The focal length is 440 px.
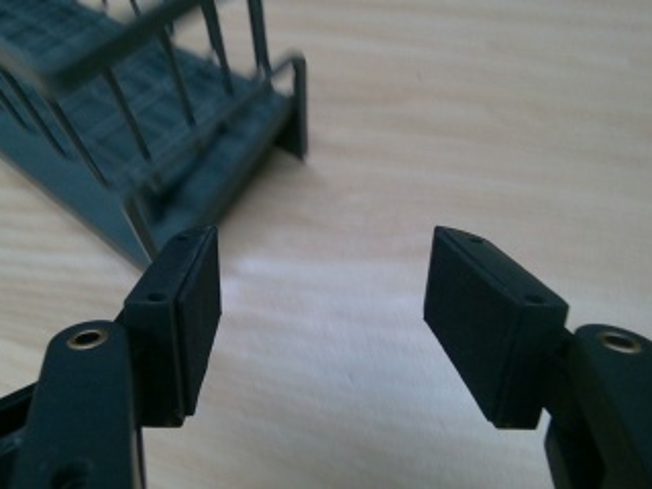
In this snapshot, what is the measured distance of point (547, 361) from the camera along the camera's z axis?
7.7 centimetres

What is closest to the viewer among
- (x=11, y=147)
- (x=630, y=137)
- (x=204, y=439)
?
(x=204, y=439)

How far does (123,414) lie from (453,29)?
11.50 inches

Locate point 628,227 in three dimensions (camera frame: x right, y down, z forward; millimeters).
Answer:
(125, -7, 194)

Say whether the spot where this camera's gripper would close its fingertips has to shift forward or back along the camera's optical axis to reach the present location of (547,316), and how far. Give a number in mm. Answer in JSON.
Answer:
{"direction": "back", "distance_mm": 38}

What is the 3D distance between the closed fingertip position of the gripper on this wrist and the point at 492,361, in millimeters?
46

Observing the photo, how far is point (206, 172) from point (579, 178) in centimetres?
16.6

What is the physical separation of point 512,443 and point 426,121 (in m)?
0.153

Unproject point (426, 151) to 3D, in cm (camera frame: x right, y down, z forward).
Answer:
(4.8, -4.5, 22.0)

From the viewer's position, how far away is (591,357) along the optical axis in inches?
2.68

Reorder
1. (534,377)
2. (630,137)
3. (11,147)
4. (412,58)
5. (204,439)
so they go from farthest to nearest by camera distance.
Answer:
(412,58) → (630,137) → (11,147) → (204,439) → (534,377)

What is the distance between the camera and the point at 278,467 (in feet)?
0.463

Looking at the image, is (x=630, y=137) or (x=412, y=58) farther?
(x=412, y=58)

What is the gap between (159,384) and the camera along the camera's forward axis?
73 mm

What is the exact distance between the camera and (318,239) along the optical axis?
0.627 ft

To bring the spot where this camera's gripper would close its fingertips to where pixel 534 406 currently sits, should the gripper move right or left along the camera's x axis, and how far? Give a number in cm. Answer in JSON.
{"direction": "right", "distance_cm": 3.7}

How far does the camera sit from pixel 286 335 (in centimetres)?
16.7

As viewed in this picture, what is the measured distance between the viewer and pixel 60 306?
0.174 meters

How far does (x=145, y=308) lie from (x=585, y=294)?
16.7cm

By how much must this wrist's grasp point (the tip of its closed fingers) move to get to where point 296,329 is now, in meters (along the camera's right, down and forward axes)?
(-0.011, 0.026, 0.056)

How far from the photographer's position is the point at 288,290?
17.8cm

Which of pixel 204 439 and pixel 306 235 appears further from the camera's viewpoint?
pixel 306 235

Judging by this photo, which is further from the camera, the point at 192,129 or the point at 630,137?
the point at 630,137

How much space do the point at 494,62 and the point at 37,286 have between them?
0.262m

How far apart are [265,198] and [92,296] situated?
8.6cm

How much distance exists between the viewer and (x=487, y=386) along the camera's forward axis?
8.2 centimetres

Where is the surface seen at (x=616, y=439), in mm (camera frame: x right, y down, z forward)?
(35, 24, 57)
